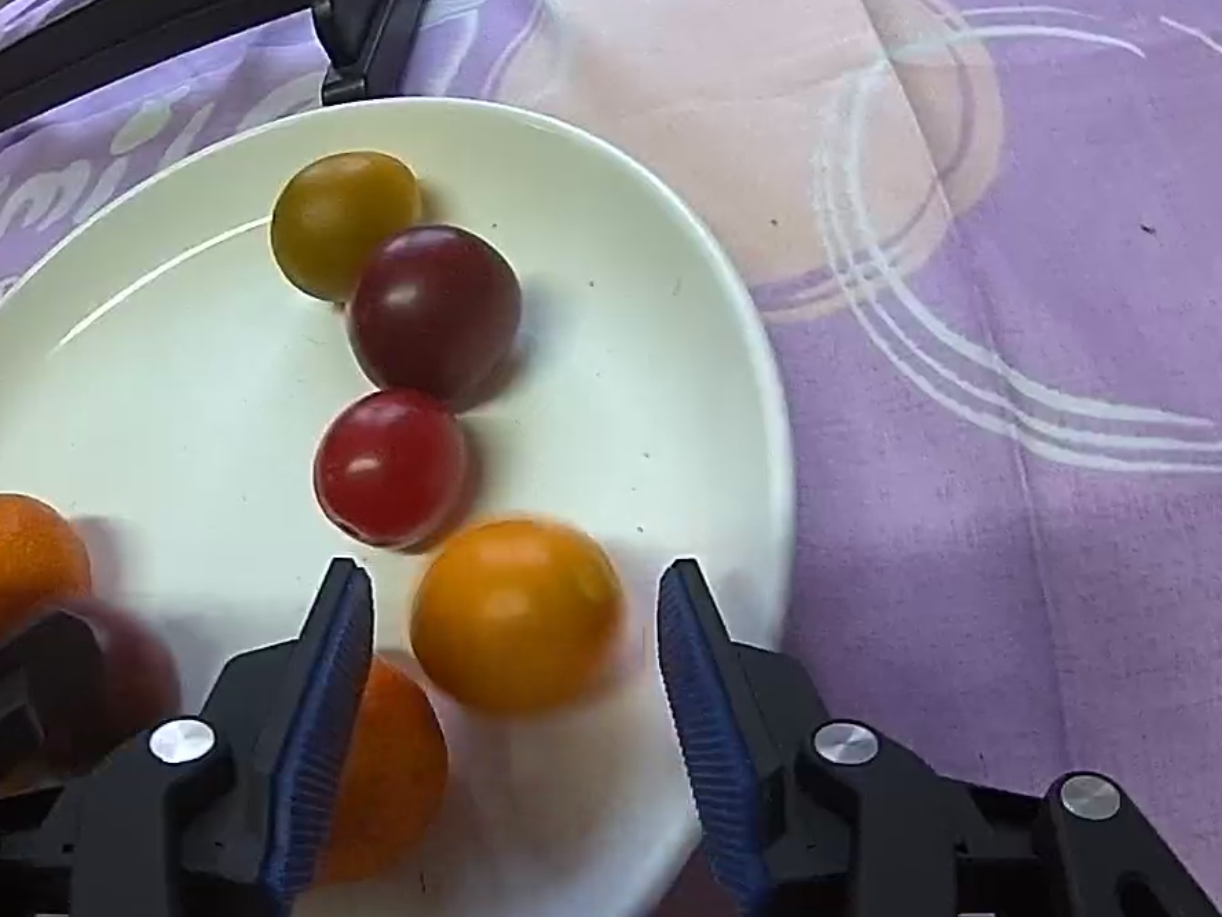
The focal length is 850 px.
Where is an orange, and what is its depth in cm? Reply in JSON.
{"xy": [513, 613], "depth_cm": 12.2}
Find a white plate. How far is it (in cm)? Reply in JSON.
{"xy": [154, 383], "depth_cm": 23.5}
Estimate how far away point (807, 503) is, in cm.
16.0
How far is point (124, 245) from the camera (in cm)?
25.2
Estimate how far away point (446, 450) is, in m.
0.165
